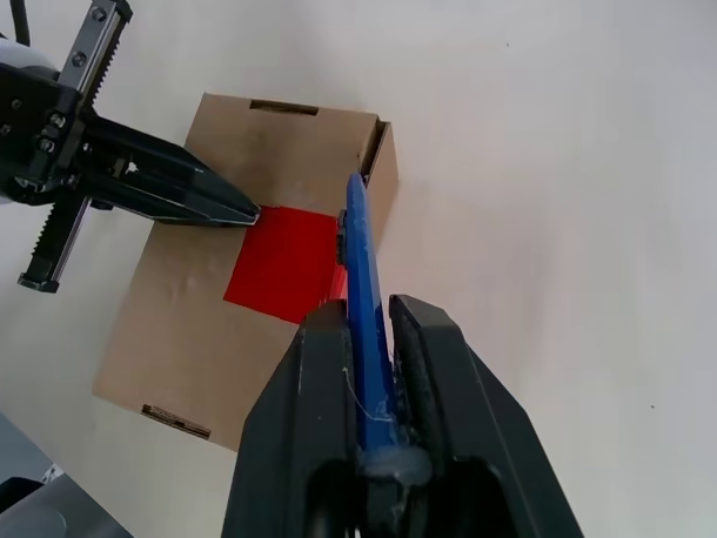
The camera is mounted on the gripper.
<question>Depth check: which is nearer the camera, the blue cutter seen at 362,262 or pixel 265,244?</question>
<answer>blue cutter seen at 362,262</answer>
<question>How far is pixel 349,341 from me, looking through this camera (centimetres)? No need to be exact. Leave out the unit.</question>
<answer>7</answer>
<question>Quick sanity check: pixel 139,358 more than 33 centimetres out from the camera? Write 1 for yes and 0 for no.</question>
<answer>0</answer>
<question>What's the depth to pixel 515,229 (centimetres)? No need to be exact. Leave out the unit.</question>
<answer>23</answer>
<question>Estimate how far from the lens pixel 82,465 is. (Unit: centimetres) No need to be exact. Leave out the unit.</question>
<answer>26</answer>
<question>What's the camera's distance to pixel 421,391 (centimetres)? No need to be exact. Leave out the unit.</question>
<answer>7</answer>
